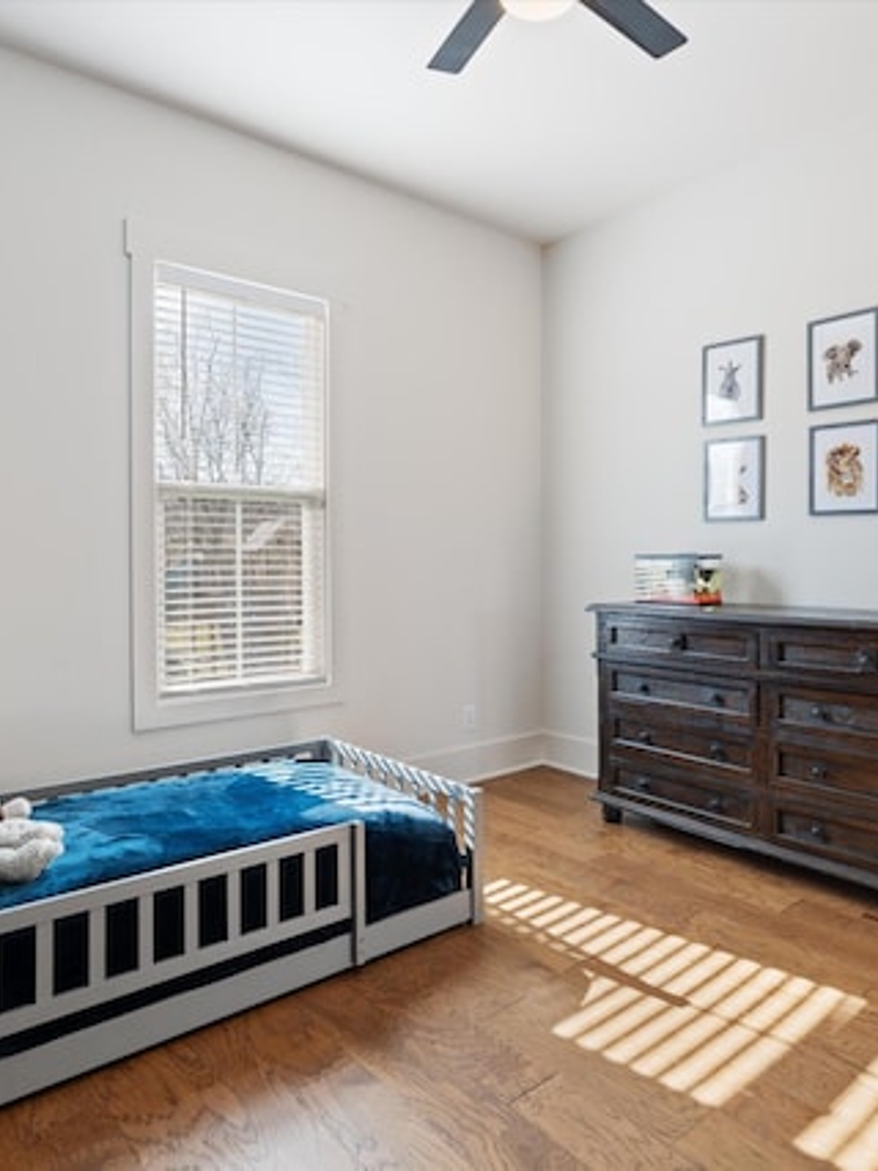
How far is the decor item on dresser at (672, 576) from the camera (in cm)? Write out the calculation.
Edge pixels: (633, 577), (722, 579)
True span ≈ 37.9 cm
Apparent span = √((722 − 633)² + (579 − 577)²) = 89 px
Focal length ≈ 810 px
Distance = focal length × true span ÷ apparent span = 810 × 37.9 ÷ 89 = 344.9 cm
